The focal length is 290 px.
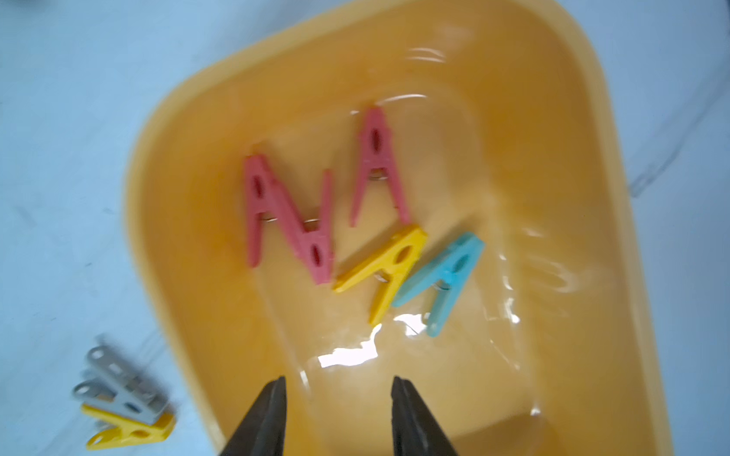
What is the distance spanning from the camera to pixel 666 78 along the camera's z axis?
0.155 meters

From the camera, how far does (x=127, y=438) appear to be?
0.558 feet

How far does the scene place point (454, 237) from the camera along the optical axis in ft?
0.533

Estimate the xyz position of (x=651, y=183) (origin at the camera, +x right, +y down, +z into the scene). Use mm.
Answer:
(147, -21, 163)

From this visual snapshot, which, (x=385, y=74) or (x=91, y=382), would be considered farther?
(x=91, y=382)

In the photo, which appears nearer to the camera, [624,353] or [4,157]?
[624,353]

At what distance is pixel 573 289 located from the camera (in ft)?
0.451

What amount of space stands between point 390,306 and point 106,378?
0.179 metres

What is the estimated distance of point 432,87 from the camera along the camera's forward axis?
5.88 inches

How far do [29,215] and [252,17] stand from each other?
16.3cm

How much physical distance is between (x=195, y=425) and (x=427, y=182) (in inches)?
7.81

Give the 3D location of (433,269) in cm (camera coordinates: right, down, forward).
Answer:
(3.5, 2.0, 15.6)

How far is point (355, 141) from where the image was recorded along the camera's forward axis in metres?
0.151

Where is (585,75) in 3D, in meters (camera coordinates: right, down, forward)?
(0.067, -0.044, 0.096)

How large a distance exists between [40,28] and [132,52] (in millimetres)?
49

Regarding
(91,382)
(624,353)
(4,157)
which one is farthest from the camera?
(91,382)

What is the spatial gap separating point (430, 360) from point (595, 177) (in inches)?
4.63

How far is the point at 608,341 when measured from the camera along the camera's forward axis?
0.419 feet

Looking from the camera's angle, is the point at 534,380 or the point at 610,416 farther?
the point at 534,380

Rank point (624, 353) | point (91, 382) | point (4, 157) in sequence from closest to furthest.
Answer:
point (624, 353)
point (4, 157)
point (91, 382)

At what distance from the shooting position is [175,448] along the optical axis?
177 mm

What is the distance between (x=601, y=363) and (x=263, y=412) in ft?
0.468

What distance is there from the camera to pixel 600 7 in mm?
149
